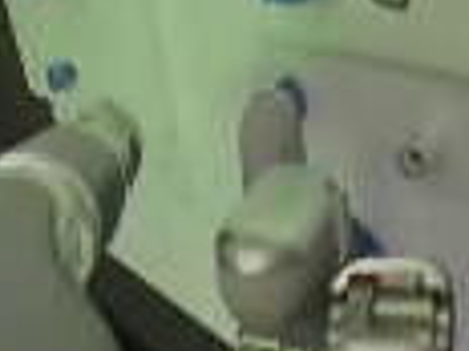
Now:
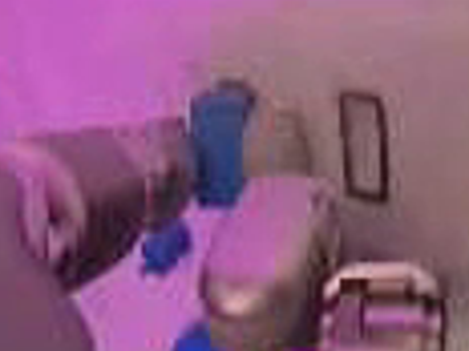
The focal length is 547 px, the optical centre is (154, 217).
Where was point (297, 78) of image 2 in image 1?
out of view
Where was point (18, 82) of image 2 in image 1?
out of view
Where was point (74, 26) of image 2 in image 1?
out of view
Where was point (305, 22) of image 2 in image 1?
out of view
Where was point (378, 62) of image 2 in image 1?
out of view
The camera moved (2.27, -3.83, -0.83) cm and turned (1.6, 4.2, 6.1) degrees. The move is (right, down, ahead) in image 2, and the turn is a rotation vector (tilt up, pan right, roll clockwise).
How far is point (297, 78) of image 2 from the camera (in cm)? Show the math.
In image 1: out of view, so can't triangulate
Estimated depth ≈ 12.7 cm
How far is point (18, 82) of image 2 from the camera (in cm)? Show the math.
In image 1: out of view, so can't triangulate
Estimated depth ≈ 23.2 cm
